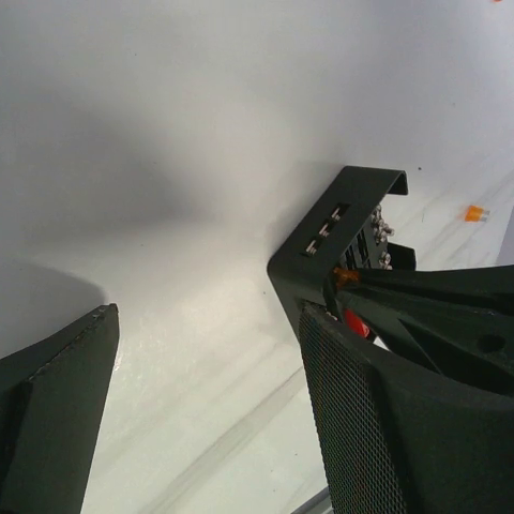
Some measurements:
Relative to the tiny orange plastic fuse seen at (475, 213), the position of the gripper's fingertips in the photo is lower.
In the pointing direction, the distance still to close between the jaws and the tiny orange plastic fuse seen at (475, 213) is 9.2 inches.
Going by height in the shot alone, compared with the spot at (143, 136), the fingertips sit lower.
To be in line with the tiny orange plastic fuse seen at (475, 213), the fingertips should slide 11.3 inches right.
